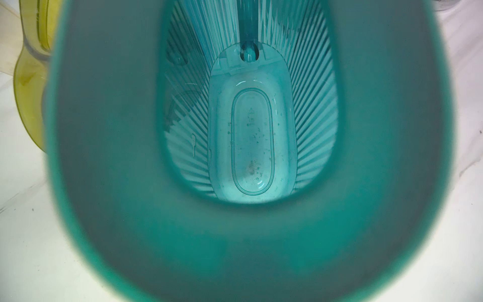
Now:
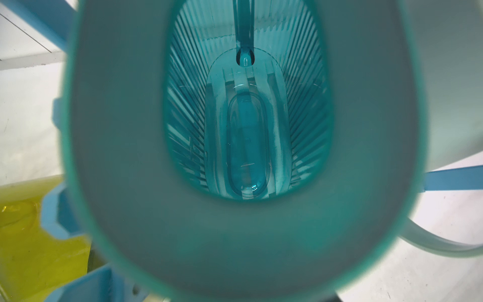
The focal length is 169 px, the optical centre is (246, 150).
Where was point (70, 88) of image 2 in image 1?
moved
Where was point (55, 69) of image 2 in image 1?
out of view
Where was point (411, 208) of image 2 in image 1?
moved
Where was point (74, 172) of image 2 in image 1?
moved
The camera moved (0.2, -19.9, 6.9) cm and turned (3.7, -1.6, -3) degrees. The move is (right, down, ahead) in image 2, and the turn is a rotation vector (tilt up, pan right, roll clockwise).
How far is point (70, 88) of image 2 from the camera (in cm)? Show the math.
In image 1: it moved, so can't triangulate
Estimated depth ≈ 5.0 cm
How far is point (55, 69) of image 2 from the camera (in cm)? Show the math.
In image 1: out of view, so can't triangulate
Estimated depth ≈ 24.6 cm
